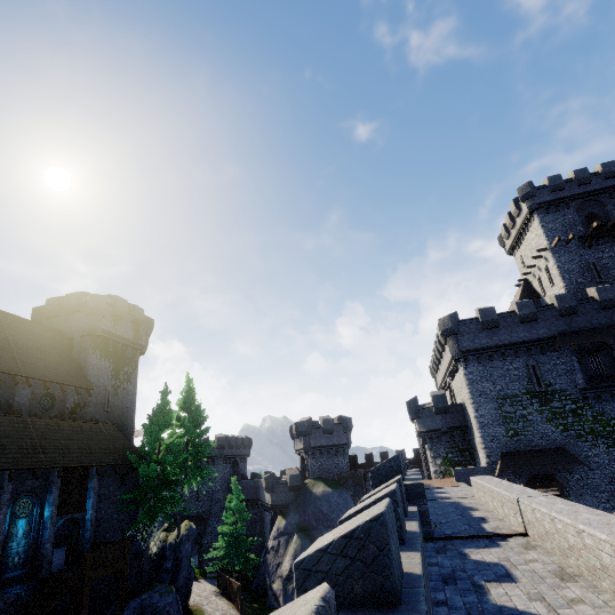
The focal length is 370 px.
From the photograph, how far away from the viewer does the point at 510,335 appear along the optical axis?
31.2 m

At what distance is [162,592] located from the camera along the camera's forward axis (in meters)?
21.9

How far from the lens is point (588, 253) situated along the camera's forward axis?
37.8 meters

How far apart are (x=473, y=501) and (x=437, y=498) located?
2.57 m

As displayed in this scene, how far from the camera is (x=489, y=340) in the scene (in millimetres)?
31539

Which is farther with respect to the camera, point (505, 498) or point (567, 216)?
point (567, 216)

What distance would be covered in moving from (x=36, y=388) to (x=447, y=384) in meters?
39.0

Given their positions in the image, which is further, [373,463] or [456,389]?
[373,463]

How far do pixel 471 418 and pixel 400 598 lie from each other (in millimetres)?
30882

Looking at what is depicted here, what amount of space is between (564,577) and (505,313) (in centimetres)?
2808

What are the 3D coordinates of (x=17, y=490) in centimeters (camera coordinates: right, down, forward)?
(-1618, 1032, 1965)

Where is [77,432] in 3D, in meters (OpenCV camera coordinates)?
(-16.28, 8.95, 25.16)

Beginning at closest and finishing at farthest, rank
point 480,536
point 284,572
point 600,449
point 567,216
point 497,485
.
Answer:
point 480,536
point 497,485
point 600,449
point 284,572
point 567,216

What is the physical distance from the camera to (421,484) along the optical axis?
11799 mm

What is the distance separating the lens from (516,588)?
6845 millimetres

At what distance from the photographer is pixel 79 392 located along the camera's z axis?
2766 centimetres

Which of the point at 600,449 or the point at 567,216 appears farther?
the point at 567,216

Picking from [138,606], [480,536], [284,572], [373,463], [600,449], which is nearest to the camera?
[480,536]

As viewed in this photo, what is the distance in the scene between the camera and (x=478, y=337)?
31.9 m

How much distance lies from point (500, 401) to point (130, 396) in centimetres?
3280

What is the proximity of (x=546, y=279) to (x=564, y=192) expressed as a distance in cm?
930

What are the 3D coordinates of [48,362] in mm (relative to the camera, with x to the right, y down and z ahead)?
(-19504, 4292, 27096)

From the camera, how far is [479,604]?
6.32m
